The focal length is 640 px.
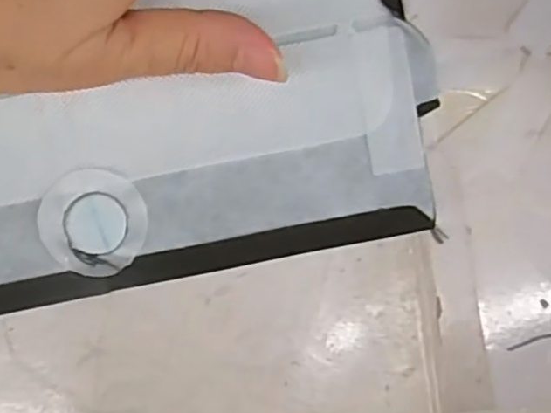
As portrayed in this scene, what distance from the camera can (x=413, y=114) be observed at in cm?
23.3

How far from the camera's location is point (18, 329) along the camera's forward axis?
0.215 meters

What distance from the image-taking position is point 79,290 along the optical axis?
0.216m

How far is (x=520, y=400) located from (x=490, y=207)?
0.079m

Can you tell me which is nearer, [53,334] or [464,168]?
[53,334]

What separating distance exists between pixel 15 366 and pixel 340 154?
13.7 centimetres

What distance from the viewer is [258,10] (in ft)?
0.752

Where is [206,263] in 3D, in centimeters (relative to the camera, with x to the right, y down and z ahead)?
(-2.4, 2.0, 22.4)

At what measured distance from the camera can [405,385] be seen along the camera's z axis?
23.3 centimetres

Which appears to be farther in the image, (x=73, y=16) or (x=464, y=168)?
(x=464, y=168)

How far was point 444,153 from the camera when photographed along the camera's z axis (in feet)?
0.882

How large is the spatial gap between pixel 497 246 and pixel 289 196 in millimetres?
96

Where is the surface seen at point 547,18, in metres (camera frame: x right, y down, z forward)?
(0.107, -0.074, 0.274)

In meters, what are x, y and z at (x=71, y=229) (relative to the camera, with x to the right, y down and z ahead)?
(-0.070, 0.008, 0.215)

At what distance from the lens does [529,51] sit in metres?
0.272

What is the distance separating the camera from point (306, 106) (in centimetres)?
23.2

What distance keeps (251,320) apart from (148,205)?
55mm

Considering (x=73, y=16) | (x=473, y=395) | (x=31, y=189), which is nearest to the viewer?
(x=73, y=16)

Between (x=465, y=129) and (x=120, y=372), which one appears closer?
(x=120, y=372)

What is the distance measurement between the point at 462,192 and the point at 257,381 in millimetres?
114

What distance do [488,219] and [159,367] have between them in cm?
14.4

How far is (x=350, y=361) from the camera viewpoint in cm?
23.2

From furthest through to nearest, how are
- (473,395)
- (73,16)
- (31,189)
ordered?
(473,395) → (31,189) → (73,16)
